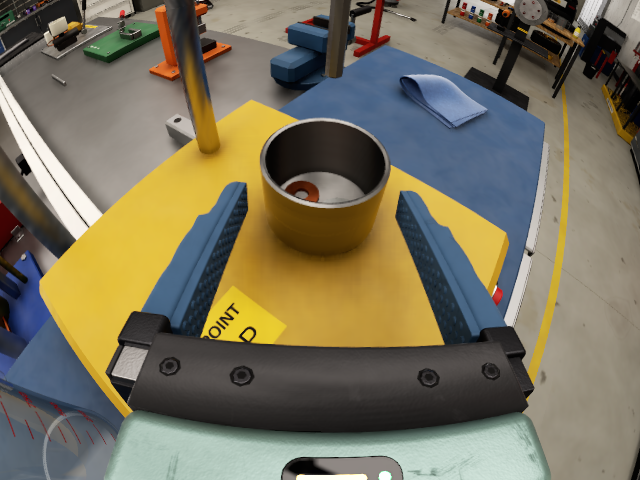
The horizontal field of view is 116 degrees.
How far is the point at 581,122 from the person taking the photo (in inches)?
99.39

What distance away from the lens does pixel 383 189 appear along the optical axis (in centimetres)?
16.1

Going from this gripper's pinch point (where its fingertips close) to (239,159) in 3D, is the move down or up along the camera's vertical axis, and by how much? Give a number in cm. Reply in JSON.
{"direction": "up", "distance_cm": 4.1}

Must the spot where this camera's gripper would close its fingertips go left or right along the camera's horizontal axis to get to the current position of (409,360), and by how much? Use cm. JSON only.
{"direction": "right", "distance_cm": 1.7}

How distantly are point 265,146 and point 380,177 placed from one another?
0.068 meters

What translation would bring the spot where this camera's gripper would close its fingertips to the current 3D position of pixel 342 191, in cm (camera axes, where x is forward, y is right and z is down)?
(4.9, 1.4, -1.2)

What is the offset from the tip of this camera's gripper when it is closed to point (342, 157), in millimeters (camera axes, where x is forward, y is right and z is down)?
(41, 13, -34)

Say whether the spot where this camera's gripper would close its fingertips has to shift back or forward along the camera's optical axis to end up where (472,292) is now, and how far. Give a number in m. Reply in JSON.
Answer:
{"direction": "back", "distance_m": 0.073}

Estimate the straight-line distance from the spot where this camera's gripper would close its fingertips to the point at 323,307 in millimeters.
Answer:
60

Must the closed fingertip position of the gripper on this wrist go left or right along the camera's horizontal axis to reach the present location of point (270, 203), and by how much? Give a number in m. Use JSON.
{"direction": "left", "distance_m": 0.029}

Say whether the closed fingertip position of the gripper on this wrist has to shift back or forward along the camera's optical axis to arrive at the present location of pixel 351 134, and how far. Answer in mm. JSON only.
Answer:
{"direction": "forward", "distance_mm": 21}

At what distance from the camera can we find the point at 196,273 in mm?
96

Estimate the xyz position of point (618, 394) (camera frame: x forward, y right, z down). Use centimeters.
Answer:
(105.3, 169.9, 87.9)

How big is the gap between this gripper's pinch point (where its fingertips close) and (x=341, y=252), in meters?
0.038

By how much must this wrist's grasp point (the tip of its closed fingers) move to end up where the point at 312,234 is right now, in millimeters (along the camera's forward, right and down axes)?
(2, -6, 19)

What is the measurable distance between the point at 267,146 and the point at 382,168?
0.066m

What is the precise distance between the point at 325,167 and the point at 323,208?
0.262ft

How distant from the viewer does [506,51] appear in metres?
3.331

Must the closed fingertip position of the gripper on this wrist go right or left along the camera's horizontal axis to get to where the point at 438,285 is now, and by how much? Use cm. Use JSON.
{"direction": "right", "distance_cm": 4.0}

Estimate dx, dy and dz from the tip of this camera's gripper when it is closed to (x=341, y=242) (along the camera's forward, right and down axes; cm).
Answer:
(1.1, 1.0, 2.3)
